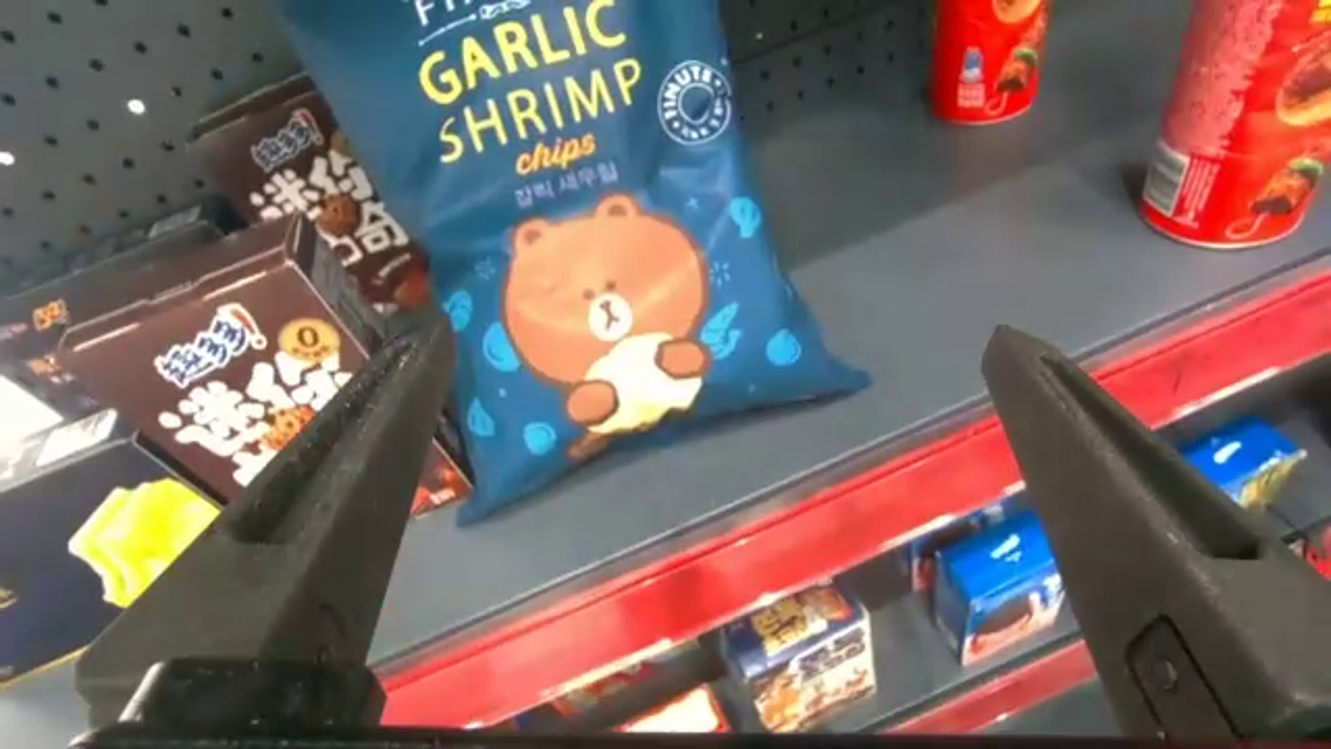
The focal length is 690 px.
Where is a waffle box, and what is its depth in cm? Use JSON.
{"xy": [223, 356], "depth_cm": 25.2}
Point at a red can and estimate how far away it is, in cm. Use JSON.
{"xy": [978, 84], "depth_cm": 43.1}
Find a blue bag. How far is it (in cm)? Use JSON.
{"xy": [537, 115], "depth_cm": 28.5}
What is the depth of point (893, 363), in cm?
33.8
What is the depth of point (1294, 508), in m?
0.65
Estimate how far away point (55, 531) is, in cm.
29.3
